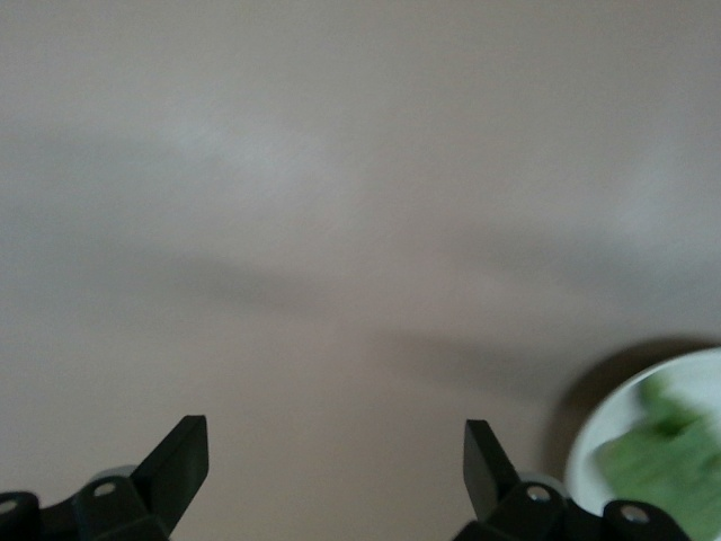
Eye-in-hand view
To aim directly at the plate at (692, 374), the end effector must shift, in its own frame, down.
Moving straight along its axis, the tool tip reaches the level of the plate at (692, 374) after 142 millimeters.
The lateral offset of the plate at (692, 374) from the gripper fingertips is 243 millimeters right.
